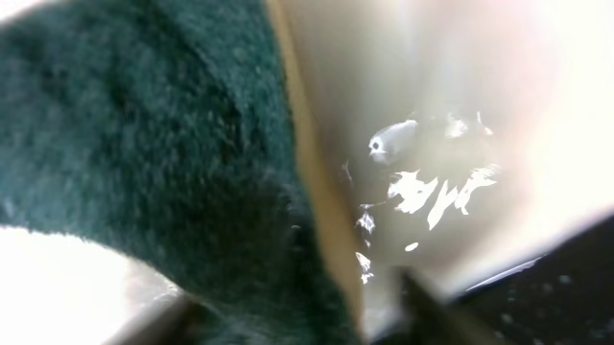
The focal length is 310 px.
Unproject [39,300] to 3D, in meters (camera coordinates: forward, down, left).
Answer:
(0.085, 0.035, 0.074)

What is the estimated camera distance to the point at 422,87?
0.07 m

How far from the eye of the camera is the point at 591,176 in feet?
0.30

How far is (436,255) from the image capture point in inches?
4.02

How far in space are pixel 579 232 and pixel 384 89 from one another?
93 millimetres

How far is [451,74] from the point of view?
0.07 metres

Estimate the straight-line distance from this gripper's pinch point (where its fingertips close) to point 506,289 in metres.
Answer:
0.07

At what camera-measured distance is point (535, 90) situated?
2.90 inches

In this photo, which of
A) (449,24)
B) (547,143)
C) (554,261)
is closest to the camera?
(449,24)

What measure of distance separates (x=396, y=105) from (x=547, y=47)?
3.5 centimetres

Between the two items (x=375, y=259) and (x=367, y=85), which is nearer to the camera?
(x=367, y=85)

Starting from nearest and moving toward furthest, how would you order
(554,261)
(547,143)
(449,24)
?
(449,24) → (547,143) → (554,261)

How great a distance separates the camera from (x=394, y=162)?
79 millimetres

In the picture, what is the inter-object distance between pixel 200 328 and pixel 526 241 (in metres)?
0.10

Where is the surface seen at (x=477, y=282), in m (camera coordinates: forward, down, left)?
(0.113, 0.040, -0.062)

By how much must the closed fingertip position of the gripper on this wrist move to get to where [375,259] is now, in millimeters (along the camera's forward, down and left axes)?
(3, -6, -23)

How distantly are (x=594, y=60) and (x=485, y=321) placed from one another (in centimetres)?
8.6

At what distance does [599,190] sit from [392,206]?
0.223ft

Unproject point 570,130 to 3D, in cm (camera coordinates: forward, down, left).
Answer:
(8.2, -1.1, -7.0)

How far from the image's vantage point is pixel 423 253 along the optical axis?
101mm

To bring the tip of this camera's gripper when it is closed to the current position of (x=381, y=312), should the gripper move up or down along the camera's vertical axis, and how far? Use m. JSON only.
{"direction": "down", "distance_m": 0.018}

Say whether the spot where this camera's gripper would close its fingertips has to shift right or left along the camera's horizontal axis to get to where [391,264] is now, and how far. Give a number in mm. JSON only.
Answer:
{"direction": "right", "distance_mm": 29}

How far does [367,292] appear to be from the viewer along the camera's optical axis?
0.350 ft

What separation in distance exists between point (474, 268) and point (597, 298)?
0.03 m

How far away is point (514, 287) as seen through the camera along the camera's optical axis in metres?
0.11

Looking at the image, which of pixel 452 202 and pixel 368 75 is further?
pixel 452 202

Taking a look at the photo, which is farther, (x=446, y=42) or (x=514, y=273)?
(x=514, y=273)
